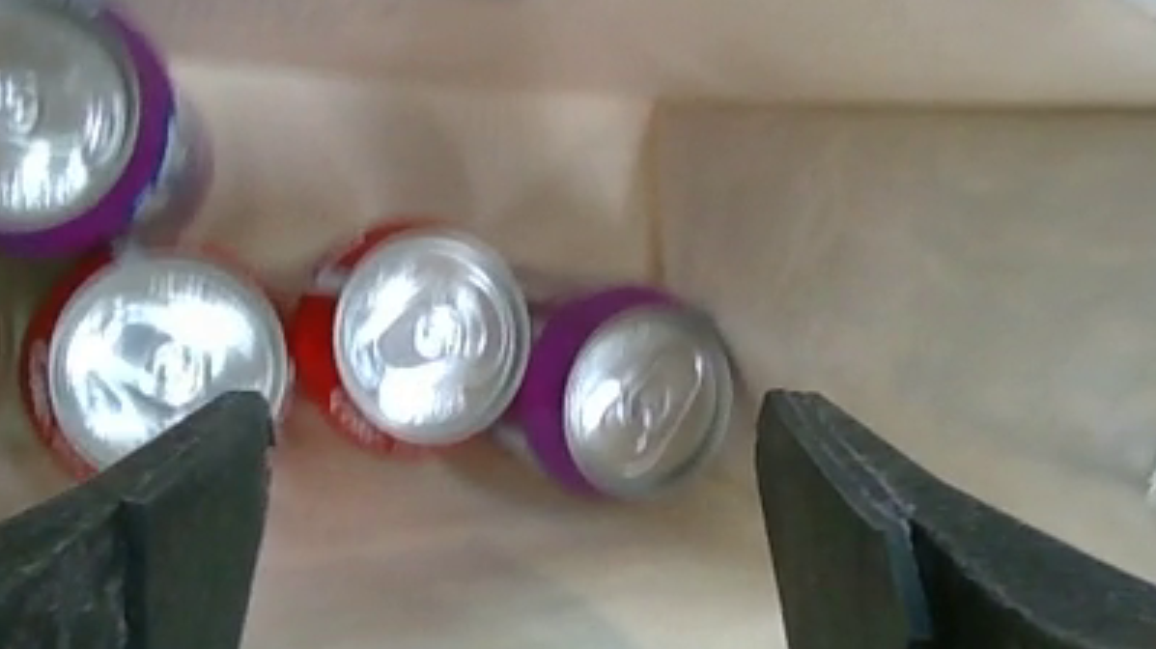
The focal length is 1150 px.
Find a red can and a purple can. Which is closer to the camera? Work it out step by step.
Red can: at (409, 320), depth: about 29.8 cm
Purple can: at (44, 131), depth: about 25.9 cm
Compare the depths: 25.9 < 29.8
Closer: purple can
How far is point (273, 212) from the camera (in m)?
0.395
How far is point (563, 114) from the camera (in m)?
0.431
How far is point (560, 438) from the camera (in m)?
0.316
